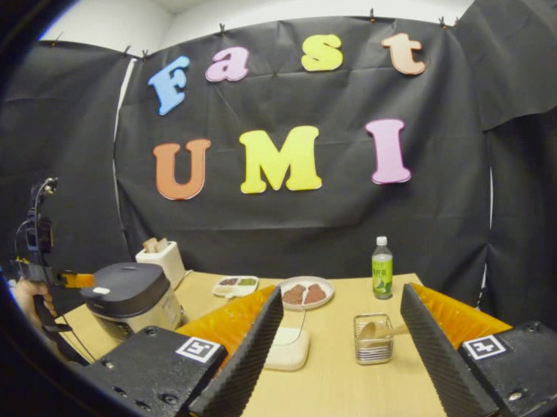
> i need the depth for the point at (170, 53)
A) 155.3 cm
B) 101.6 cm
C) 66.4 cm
B
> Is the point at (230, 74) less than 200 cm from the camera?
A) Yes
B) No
A
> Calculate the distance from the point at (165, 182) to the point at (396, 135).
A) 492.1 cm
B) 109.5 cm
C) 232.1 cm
B
